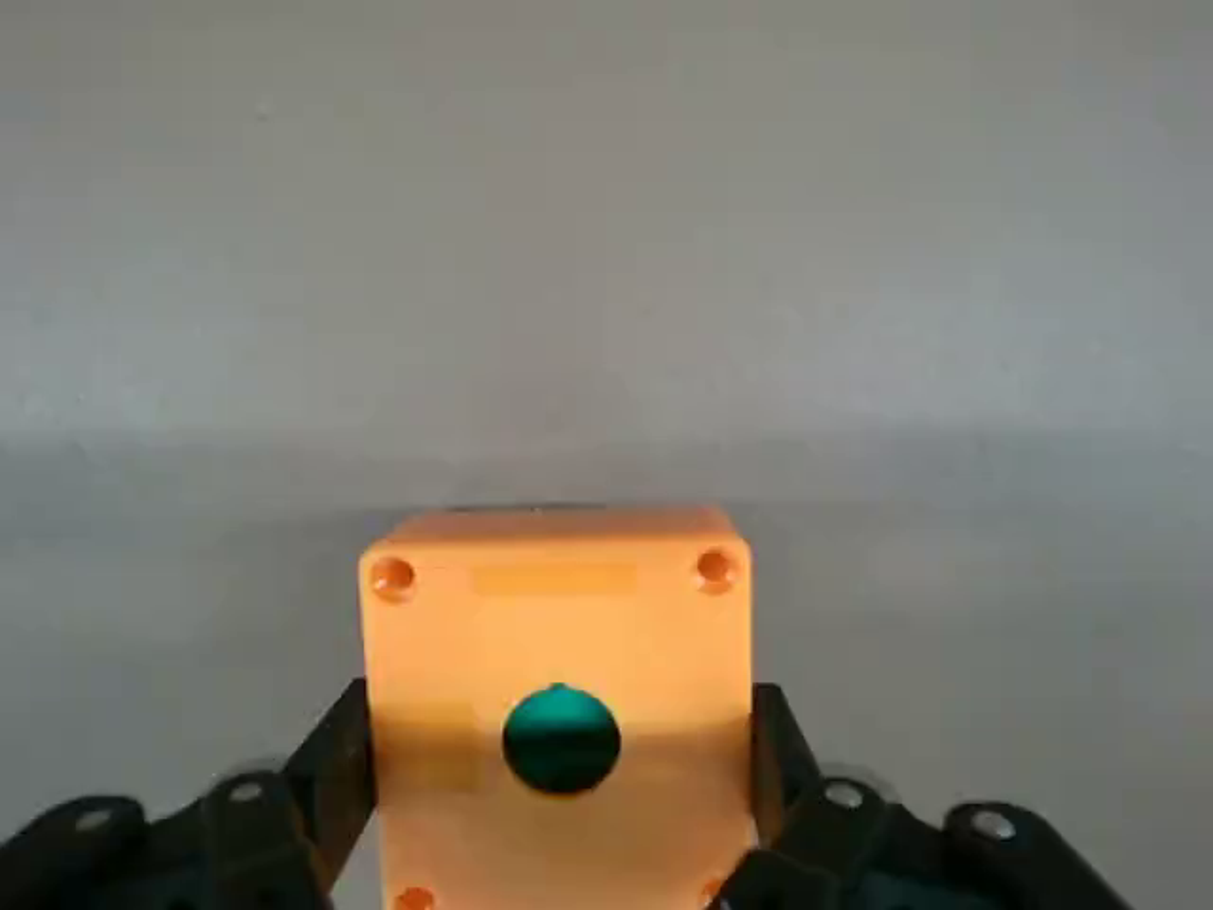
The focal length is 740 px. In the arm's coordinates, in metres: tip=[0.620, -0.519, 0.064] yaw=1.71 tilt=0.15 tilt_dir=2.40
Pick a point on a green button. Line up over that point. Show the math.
Green button: pixel (561, 738)
Where the gripper would land: (570, 704)
Offset right in the picture ≈ -0.002 m
Offset up in the picture ≈ 0.000 m
Picture right, in the arm's axes = (cos(yaw), sin(yaw)) = (cos(1.71), sin(1.71)) = (-0.139, 0.990)
Picture up, in the arm's axes = (-sin(yaw), cos(yaw)) = (-0.990, -0.139)
Move = offset right · picture right + offset up · picture up = -0.002 · (-0.139, 0.990) + 0.000 · (-0.990, -0.139) = (0.000, -0.002) m
New position = tip + move = (0.620, -0.519) + (0.000, -0.002) = (0.620, -0.521) m
Length of the move = √(0.000² + (-0.002)²) = 0.002 m
Lined up to begin with (within 0.02 m)? 0.002 < 0.02, so yes
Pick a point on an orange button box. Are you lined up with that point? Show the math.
Orange button box: pixel (558, 683)
Where the gripper would land: (570, 704)
Offset right in the picture ≈ -0.003 m
Offset up in the picture ≈ 0.012 m
Picture right, in the arm's axes = (cos(yaw), sin(yaw)) = (cos(1.71), sin(1.71)) = (-0.139, 0.990)
Picture up, in the arm's axes = (-sin(yaw), cos(yaw)) = (-0.990, -0.139)
Move = offset right · picture right + offset up · picture up = -0.003 · (-0.139, 0.990) + 0.012 · (-0.990, -0.139) = (-0.011, -0.005) m
New position = tip + move = (0.620, -0.519) + (-0.011, -0.005) = (0.609, -0.524) m
Length of the move = √((-0.011)² + (-0.005)²) = 0.012 m
Lined up (within 0.02 m)? 0.012 < 0.02, so yes
